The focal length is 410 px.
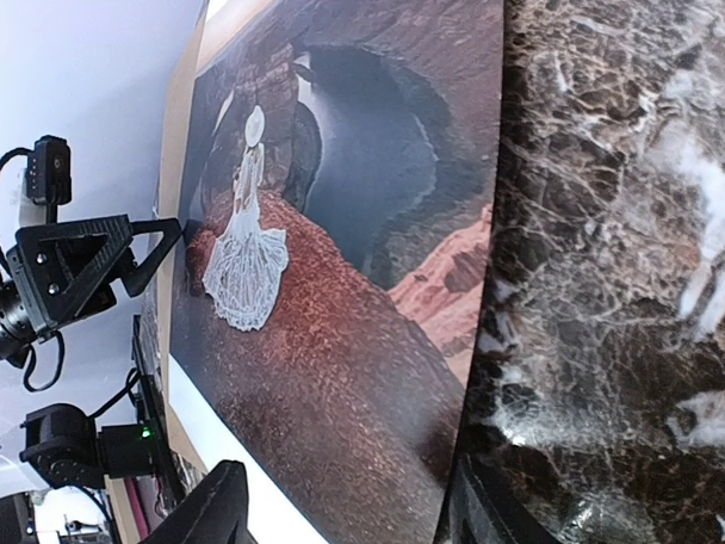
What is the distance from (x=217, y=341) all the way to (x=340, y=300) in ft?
0.41

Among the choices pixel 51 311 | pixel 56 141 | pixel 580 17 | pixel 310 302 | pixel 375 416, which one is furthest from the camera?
pixel 56 141

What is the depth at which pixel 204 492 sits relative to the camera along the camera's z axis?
0.07m

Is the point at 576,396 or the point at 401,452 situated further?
the point at 401,452

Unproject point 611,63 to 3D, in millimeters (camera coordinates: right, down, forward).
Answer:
(54, -45, 69)

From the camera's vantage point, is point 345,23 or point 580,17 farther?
point 345,23

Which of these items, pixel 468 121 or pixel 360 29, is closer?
pixel 468 121

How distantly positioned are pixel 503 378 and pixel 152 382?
1.486 ft

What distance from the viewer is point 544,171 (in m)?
0.08

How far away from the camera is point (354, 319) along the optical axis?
0.13 m

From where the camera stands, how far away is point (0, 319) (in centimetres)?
23.2

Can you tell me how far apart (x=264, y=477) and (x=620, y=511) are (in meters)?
0.16

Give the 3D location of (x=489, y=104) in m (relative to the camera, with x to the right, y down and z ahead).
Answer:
(0.032, -0.042, 0.093)

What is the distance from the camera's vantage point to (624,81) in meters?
0.07

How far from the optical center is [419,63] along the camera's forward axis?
0.11 meters

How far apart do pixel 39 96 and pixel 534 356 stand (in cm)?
52.0

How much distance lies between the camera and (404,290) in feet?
0.37

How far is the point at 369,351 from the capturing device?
12.4cm

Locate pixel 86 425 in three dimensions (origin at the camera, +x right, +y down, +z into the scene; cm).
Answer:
(-29.6, 16.5, 34.9)

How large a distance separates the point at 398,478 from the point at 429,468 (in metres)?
0.01

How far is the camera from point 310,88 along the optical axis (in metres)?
0.16

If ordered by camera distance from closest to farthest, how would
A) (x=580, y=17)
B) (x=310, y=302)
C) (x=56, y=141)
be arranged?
(x=580, y=17) → (x=310, y=302) → (x=56, y=141)

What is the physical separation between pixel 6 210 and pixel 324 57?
46.4 centimetres
